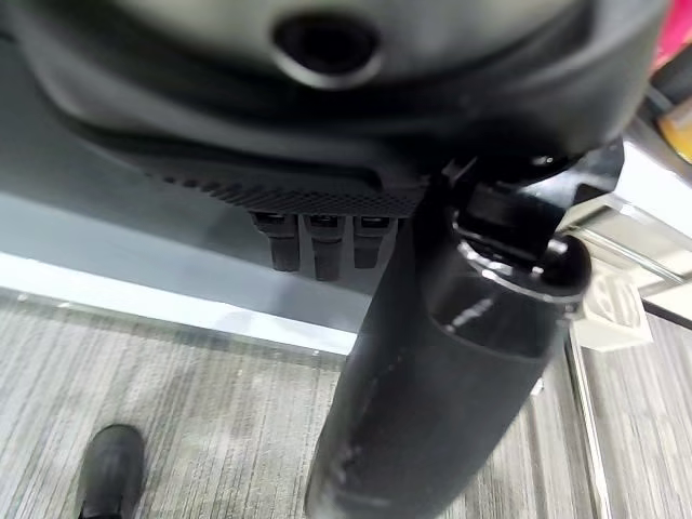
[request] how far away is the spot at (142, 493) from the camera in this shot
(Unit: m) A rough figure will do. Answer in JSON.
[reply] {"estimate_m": 0.45}
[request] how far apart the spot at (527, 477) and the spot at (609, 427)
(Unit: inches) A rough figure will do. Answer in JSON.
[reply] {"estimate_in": 13}
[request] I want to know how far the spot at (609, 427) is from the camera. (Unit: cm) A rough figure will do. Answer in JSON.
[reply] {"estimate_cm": 86}
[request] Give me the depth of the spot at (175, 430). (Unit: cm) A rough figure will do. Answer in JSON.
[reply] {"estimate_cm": 49}
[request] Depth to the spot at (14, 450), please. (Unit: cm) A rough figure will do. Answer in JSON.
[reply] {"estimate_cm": 41}
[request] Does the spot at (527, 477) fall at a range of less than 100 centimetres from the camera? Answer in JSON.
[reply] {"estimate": true}
